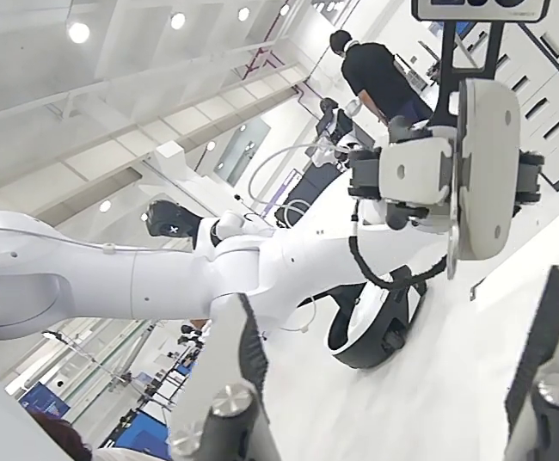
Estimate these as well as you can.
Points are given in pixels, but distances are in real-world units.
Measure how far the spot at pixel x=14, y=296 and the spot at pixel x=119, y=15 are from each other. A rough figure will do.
494 cm
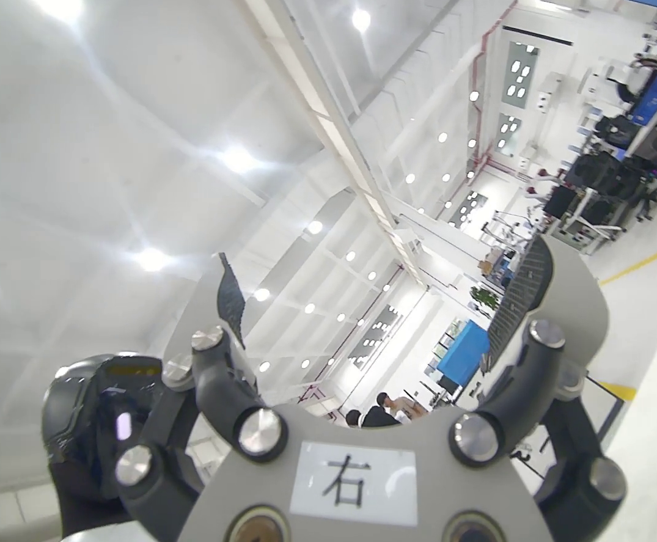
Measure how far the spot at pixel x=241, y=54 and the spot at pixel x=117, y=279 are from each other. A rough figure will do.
426 cm
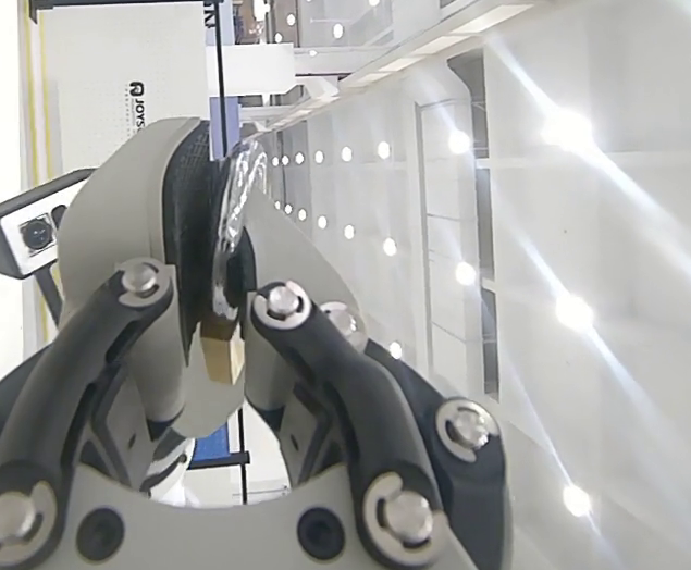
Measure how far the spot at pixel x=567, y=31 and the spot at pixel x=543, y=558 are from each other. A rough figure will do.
711 cm
